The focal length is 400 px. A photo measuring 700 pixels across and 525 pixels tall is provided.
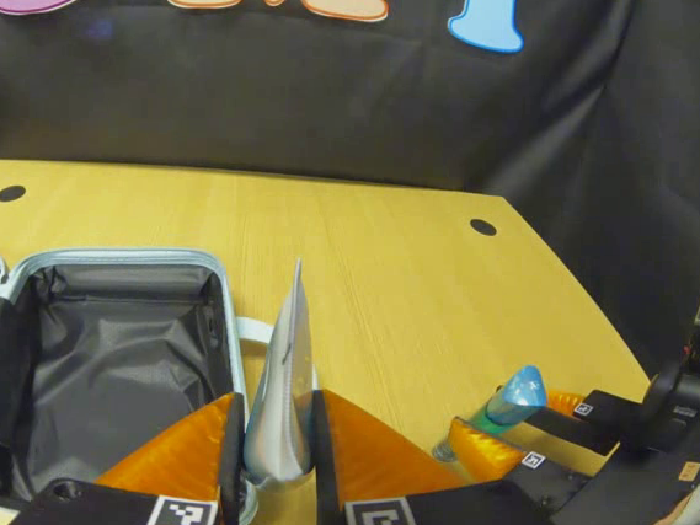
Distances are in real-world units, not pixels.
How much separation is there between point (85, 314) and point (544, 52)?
2.849ft

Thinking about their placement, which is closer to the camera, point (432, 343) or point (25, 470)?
point (25, 470)

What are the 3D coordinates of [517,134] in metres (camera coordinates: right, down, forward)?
(0.348, -0.281, 0.709)

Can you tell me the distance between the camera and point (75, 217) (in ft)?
1.53

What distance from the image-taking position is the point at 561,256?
31.33 inches

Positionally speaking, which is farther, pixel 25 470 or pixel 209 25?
pixel 209 25

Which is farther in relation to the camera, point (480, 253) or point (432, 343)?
point (480, 253)

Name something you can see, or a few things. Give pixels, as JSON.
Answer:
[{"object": "tube", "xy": [282, 387]}]

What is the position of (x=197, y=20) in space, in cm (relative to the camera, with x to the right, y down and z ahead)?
(-20.4, -39.5, 43.2)

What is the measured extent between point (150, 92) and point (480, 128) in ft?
1.94

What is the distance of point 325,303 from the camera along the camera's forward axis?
17.94 inches

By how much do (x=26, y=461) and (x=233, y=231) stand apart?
41.9cm

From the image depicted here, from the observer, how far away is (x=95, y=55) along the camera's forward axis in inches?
16.77

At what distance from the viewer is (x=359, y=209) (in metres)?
0.65

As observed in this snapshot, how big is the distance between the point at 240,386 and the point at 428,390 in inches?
8.05

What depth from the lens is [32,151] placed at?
51.9 centimetres

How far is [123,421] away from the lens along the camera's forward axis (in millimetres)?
272

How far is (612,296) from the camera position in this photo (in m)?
0.82
